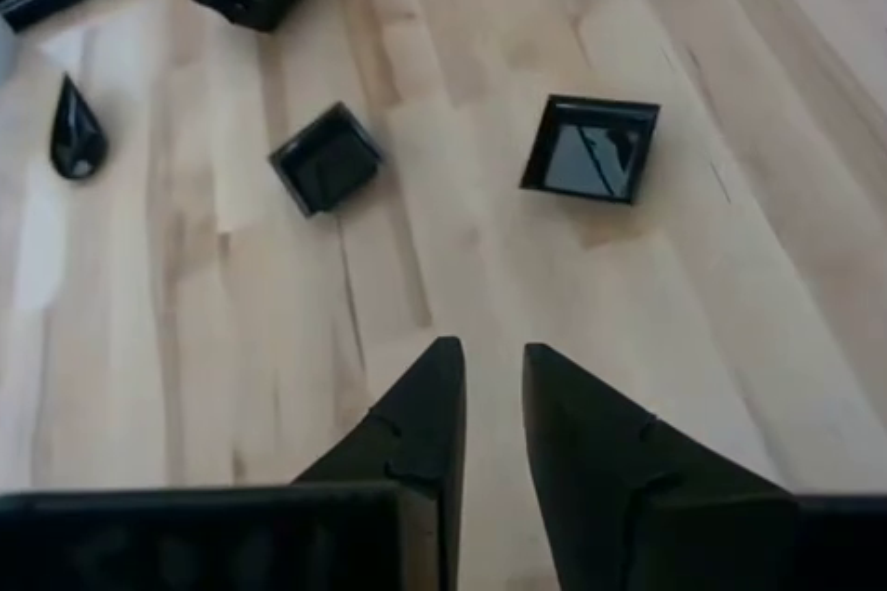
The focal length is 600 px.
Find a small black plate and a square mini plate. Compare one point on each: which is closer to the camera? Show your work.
Small black plate: at (328, 160), depth ≈ 38.4 cm
Square mini plate: at (592, 145), depth ≈ 32.9 cm
Depths: 32.9 < 38.4
Closer to the camera: square mini plate
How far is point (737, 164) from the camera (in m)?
0.309
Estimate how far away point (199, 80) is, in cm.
47.0
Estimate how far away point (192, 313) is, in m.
0.383
